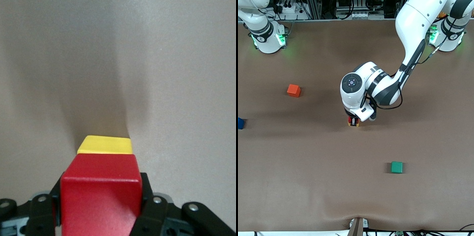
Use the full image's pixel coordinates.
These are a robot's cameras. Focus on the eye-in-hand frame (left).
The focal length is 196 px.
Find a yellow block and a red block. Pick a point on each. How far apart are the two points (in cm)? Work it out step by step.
Yellow block: at (105, 145), depth ≈ 19.6 cm
Red block: at (100, 195), depth ≈ 11.5 cm
Offset across the image ≈ 1.9 cm
Depth offset = 19.6 - 11.5 = 8.1 cm
Distance = sqrt(offset across the image^2 + depth offset^2) = sqrt(1.9^2 + 8.1^2) = 8.3 cm
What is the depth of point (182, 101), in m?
0.213
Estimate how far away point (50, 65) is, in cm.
21.1
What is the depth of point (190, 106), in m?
0.213
